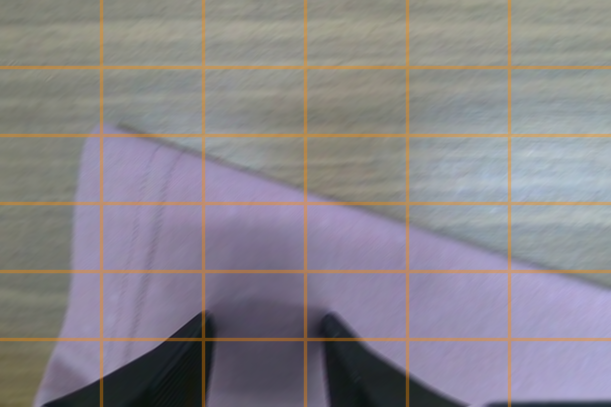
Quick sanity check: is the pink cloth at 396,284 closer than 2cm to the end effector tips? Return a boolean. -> False
